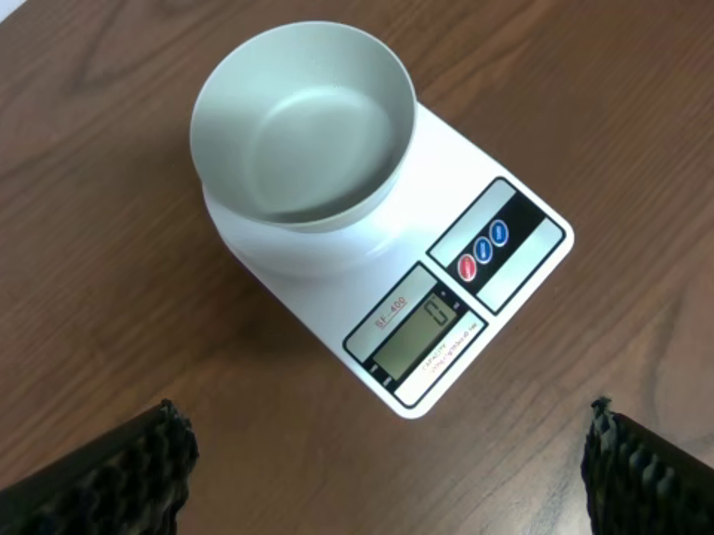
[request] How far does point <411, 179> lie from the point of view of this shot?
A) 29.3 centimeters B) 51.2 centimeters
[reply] A) 29.3 centimeters
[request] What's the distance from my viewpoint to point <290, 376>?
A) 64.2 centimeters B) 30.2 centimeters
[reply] B) 30.2 centimeters
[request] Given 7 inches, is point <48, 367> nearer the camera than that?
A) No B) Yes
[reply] A) No
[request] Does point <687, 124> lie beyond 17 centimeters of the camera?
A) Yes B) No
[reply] A) Yes
